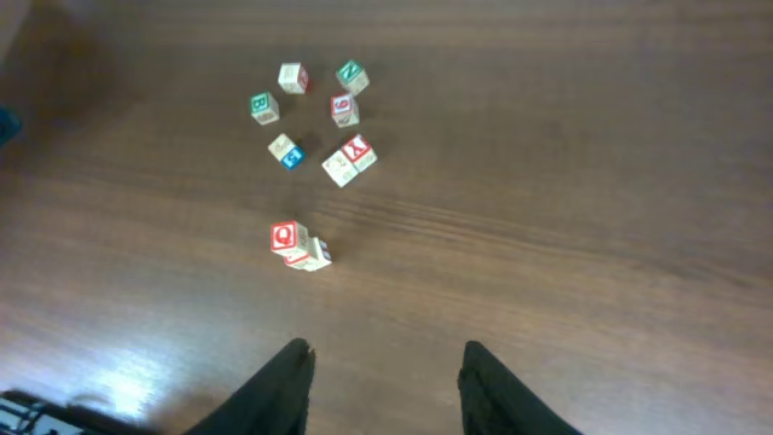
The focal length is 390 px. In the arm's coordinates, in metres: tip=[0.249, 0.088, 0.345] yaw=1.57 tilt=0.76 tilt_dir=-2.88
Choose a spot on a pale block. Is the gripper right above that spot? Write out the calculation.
Pale block: at (342, 170)
Spot straight below the gripper: (462, 341)
Gap right in the picture ≈ -0.135 m
Gap up in the picture ≈ 0.204 m
Picture right, in the arm's axes = (cos(yaw), sin(yaw)) = (cos(1.57), sin(1.57)) = (0.001, 1.000)
Picture up, in the arm's axes = (-sin(yaw), cos(yaw)) = (-1.000, 0.001)
Move = gap right * picture right + gap up * picture up = -0.135 * (0.001, 1.000) + 0.204 * (-1.000, 0.001) = (-0.204, -0.135) m
New position = tip + move = (0.249, 0.088) + (-0.204, -0.135) = (0.045, -0.047) m
Length of the move = sqrt((-0.204)^2 + (-0.135)^2) = 0.245 m
Lined up (within 0.02 m)? 0.245 >= 0.02, so no
